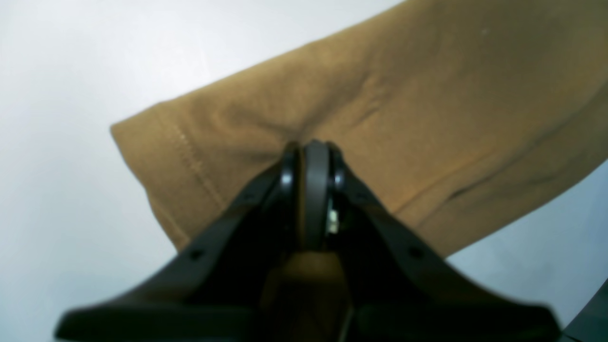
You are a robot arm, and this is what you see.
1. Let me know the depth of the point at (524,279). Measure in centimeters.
18.5
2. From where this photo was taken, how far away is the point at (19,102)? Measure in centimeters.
11.4
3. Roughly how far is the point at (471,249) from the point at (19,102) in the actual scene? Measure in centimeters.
25.5
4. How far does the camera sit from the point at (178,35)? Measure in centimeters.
12.5
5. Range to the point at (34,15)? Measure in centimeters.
11.0
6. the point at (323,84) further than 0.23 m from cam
no
